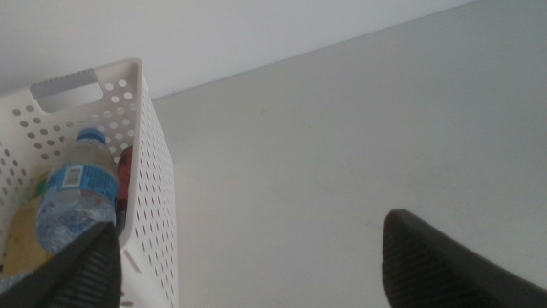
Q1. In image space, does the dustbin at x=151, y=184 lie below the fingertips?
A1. No.

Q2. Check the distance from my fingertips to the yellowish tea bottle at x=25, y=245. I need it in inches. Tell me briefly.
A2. 15.5 in from the fingertips.

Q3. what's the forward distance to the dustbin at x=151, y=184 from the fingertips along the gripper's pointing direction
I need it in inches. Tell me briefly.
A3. 9.3 in ahead.

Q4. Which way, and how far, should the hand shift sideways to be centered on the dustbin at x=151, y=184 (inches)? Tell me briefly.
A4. 3.3 in to the left, roughly.

